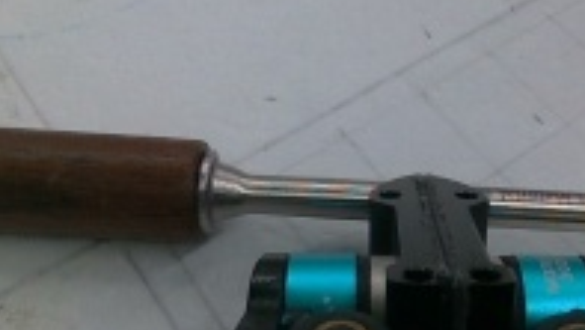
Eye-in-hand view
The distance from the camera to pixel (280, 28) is 0.144 meters.
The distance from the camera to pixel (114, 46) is 0.142 meters.
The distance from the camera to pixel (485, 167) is 0.122 meters.
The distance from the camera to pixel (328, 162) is 0.124 meters.
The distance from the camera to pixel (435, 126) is 0.128 meters.
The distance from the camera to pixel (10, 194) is 0.110 meters.
